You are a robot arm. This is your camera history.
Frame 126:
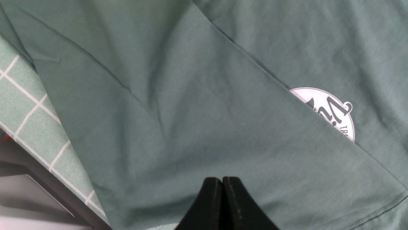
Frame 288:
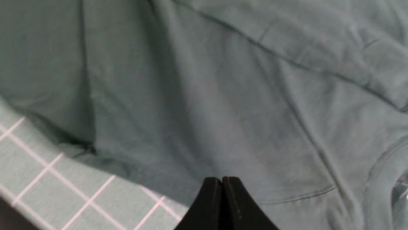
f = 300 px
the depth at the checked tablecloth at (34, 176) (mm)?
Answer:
279 millimetres
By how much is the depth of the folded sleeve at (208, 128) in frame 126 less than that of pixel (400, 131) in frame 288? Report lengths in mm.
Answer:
58 millimetres
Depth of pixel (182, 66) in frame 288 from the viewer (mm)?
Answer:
311 millimetres
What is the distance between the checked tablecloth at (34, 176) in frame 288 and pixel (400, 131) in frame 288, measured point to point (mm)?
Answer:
380 millimetres
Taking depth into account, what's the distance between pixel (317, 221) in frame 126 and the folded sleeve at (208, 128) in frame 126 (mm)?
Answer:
127 millimetres
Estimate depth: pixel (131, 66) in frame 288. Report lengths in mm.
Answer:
306 millimetres
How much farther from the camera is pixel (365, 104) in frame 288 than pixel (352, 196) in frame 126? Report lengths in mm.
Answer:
72 millimetres
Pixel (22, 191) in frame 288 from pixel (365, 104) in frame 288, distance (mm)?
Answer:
356 millimetres
